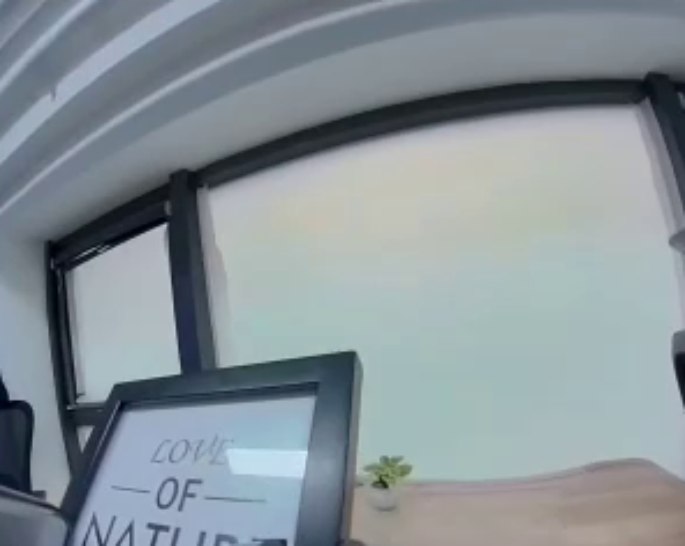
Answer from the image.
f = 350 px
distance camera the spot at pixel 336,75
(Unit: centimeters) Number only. 95.4
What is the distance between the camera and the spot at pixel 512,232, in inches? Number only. 39.9
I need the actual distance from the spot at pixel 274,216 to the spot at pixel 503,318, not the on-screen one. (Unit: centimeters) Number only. 81.9
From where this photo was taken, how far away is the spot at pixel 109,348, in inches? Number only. 53.3
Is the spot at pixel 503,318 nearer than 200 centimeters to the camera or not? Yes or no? yes
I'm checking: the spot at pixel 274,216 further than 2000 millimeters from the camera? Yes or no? no
